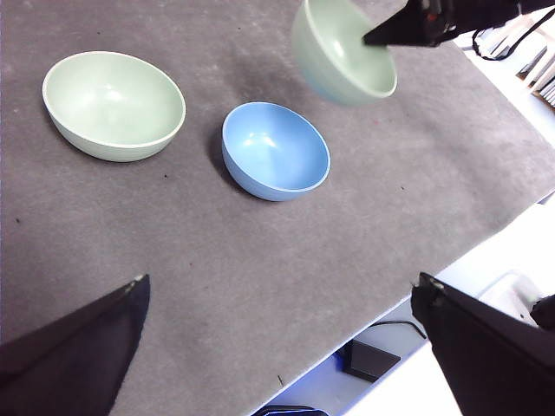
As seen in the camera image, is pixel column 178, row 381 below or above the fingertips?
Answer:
Pixel column 178, row 381 appears below the fingertips in the camera image.
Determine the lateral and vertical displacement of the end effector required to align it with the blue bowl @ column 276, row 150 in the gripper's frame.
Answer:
You'd move 1.0cm left and 4.1cm down.
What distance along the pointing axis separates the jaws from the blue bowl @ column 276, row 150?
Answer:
Roughly 41.2cm.
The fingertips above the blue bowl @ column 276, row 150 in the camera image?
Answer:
No.
